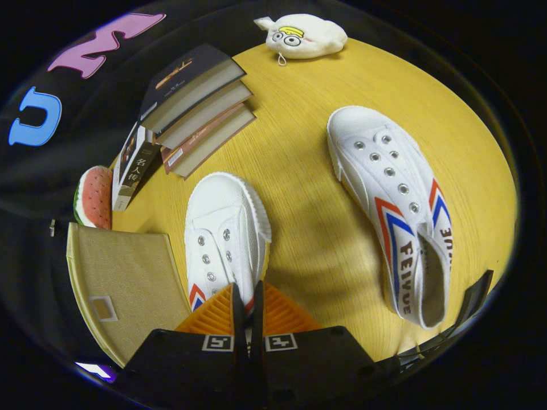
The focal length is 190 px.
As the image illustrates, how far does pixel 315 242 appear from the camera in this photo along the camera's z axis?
0.648 feet

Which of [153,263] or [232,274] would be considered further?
[153,263]

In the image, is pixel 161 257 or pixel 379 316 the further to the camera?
pixel 161 257

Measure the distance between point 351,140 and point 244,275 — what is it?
0.521 ft

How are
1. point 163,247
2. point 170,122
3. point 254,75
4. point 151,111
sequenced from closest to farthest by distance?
point 151,111 < point 170,122 < point 163,247 < point 254,75

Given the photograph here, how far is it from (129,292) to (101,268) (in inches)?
2.04

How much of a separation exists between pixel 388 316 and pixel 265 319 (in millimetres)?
161

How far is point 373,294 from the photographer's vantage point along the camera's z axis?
0.158 m

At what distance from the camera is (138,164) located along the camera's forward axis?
0.293 meters

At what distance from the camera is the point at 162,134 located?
222mm

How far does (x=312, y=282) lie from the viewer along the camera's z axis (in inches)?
7.43

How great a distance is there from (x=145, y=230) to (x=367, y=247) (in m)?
0.409

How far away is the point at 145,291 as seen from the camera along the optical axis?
18.7 centimetres

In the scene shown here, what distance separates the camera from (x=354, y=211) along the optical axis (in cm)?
18.7

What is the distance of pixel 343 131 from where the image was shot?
15.8 centimetres

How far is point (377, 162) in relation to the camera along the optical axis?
0.451 ft

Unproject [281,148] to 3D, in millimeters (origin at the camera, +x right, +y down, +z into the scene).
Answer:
(12, -87, 239)

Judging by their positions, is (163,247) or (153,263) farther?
(163,247)

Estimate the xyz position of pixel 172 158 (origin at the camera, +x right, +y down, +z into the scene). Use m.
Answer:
(-0.162, -0.090, 0.267)

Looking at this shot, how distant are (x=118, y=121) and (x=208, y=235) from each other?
29.21 inches

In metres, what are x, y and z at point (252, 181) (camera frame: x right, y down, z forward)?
(-0.027, -0.035, 0.245)

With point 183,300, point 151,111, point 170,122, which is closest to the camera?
point 151,111

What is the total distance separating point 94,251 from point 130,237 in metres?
0.070
